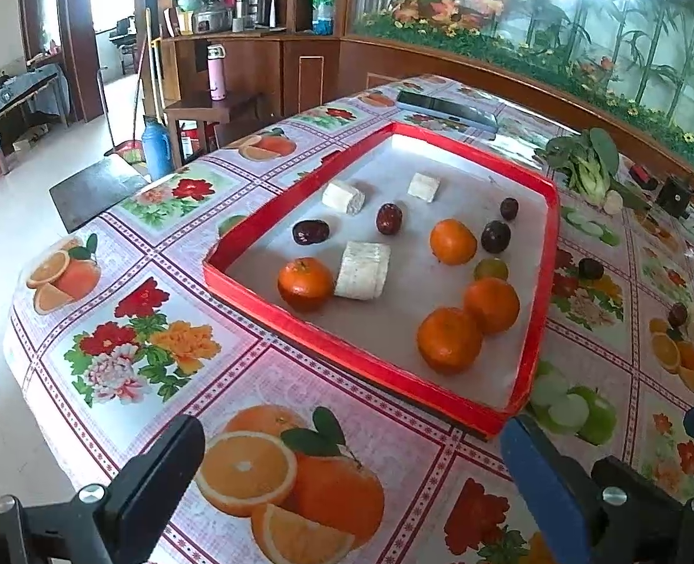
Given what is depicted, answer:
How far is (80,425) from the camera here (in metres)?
0.148

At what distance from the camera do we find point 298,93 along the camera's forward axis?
141.5cm

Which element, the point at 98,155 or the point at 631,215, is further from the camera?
the point at 98,155

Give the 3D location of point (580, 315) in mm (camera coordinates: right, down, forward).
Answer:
(184, 23, 243)

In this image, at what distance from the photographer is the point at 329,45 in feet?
4.170

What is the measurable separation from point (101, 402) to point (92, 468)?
3.9 cm

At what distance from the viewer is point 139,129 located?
6.432 feet

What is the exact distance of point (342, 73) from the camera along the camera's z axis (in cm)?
136.5

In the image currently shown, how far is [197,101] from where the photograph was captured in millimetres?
1363

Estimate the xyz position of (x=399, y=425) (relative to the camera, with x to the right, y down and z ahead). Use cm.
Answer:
(2.7, 7.4, 17.7)

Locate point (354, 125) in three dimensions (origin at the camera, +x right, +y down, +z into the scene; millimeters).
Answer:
(9, -200, 434)

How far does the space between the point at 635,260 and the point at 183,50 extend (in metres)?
2.104

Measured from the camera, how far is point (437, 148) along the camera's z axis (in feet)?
1.252

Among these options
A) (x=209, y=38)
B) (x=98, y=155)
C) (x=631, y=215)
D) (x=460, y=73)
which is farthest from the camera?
(x=98, y=155)

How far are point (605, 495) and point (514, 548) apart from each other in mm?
112

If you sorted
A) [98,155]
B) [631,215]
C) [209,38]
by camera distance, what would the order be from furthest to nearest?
[98,155] > [209,38] > [631,215]

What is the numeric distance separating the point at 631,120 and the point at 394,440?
1.435m

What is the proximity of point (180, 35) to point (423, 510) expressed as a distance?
2048 millimetres

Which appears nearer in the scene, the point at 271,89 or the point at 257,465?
the point at 257,465

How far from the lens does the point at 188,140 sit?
156.8 cm

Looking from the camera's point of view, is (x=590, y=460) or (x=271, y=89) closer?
(x=590, y=460)

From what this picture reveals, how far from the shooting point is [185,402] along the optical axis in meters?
0.169

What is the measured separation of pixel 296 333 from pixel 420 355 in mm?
74
